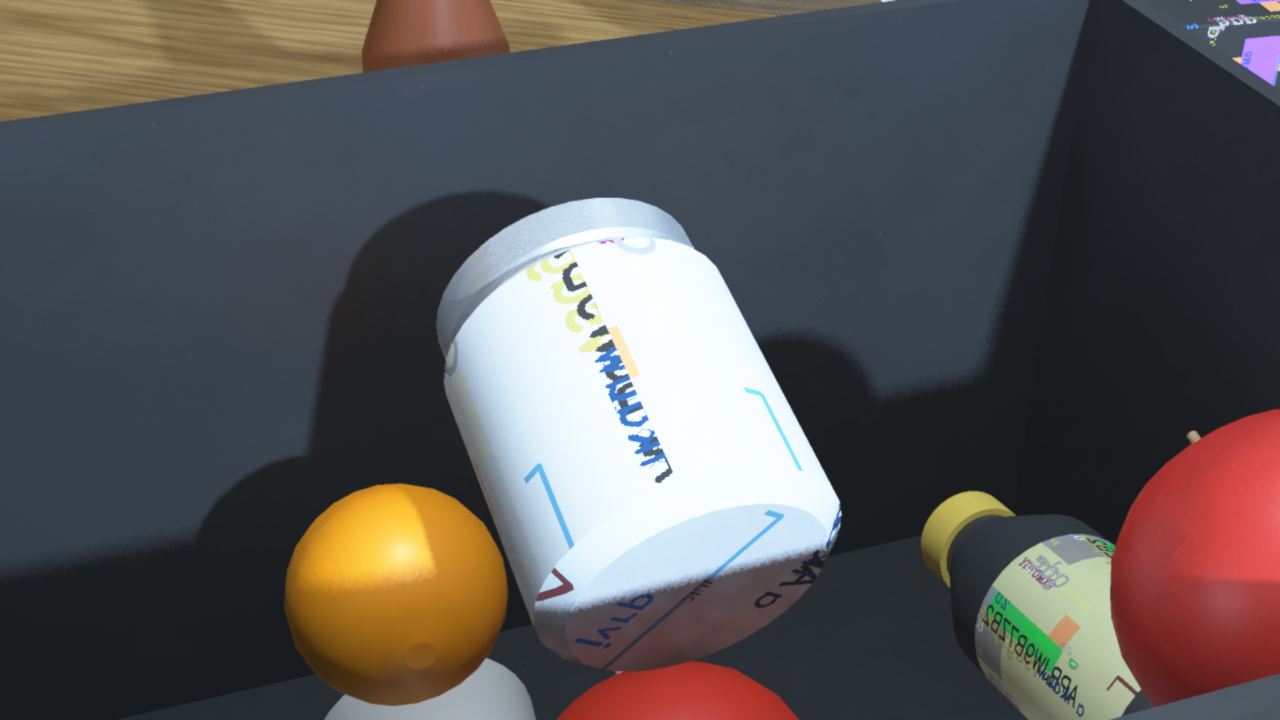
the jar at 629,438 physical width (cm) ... 8
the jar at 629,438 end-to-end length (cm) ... 12
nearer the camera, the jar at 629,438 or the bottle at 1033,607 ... jar
